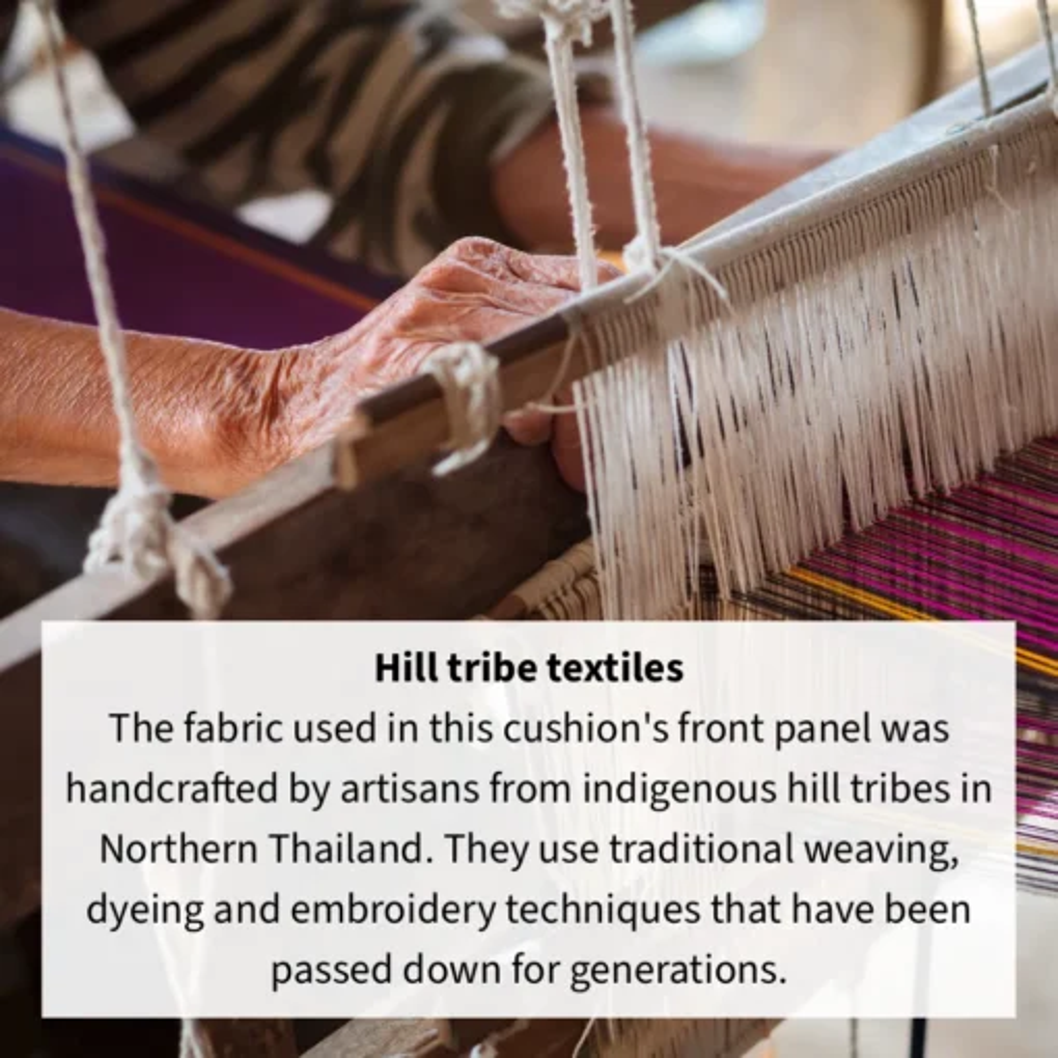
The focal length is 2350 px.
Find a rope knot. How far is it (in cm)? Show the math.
Location: (156, 544)
Opposite edges: (113, 498), (220, 610)
Size in pixels = √((220 - 113)² + (610 - 498)²) = 155 px
Physical size ≈ 5.2 cm
Depth = focal length × physical size / size in pixels = 2350 × 5.2 / 155 = 78.8 cm
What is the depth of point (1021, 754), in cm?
98.3
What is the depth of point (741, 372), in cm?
92.1
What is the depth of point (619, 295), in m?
0.870
